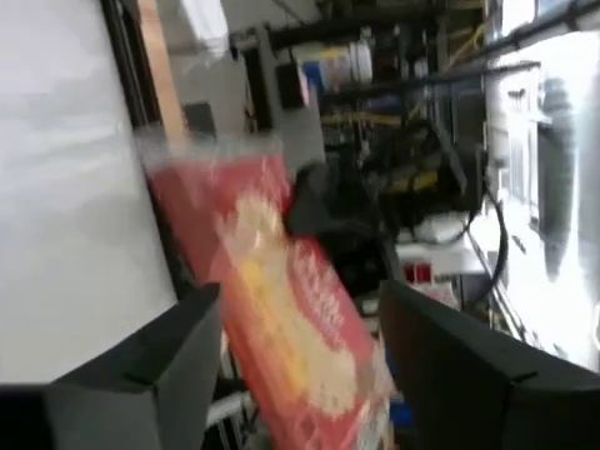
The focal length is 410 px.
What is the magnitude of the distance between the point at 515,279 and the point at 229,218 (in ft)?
15.26

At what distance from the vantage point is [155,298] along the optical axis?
658 mm

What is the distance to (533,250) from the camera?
407.0 cm

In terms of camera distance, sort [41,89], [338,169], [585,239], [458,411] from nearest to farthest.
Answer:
[458,411] → [338,169] → [41,89] → [585,239]

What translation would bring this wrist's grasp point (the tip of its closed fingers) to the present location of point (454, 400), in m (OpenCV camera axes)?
(0.027, 0.010, -0.038)

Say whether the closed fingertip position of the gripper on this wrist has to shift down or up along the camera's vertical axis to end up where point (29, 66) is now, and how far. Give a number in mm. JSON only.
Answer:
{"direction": "up", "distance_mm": 208}

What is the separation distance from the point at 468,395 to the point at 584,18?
10.536 ft

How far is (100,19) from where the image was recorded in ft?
1.91

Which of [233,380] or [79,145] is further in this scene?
[233,380]

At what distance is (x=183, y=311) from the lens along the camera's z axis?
81 mm

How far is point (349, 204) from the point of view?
0.924 feet

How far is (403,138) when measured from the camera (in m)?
0.29

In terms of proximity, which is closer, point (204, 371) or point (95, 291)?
point (204, 371)

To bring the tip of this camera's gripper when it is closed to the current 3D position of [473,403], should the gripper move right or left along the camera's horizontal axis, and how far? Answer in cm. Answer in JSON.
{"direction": "right", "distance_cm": 2.8}

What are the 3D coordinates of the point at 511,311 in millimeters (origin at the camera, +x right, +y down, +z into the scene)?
(2173, 899, 4362)

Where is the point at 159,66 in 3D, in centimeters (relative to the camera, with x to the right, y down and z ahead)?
(-25.4, -28.5, 71.1)

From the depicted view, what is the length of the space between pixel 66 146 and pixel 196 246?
1.338ft

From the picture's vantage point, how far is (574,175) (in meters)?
3.53

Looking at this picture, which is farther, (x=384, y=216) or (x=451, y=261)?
(x=451, y=261)

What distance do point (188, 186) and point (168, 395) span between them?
0.15m

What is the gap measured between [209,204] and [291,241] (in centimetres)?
5.7

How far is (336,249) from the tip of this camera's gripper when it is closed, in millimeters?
198

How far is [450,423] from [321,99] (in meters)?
1.10

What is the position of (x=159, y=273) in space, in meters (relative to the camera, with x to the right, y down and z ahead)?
(-0.241, 0.082, 0.673)

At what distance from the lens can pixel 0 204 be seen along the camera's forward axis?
1.306 ft

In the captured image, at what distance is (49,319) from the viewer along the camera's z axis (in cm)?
44.4

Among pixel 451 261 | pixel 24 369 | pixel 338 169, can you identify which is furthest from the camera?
pixel 451 261
